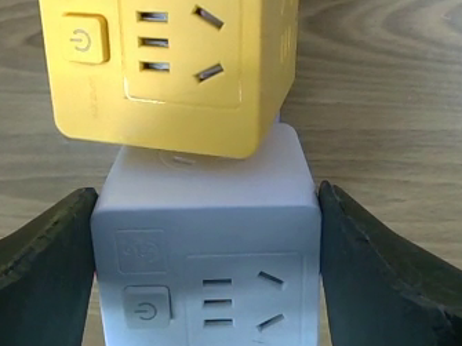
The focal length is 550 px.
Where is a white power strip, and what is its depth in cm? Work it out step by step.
Location: (206, 243)
Edges: (98, 276), (319, 250)
Size in pixels = √((319 − 98)² + (276 − 250)²) = 223 px
Physical size ≈ 5.7 cm
Distance = focal length × physical size ÷ size in pixels = 550 × 5.7 ÷ 223 = 14.1 cm
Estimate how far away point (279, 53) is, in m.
0.15
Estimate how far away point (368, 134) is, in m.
0.22
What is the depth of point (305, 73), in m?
0.22
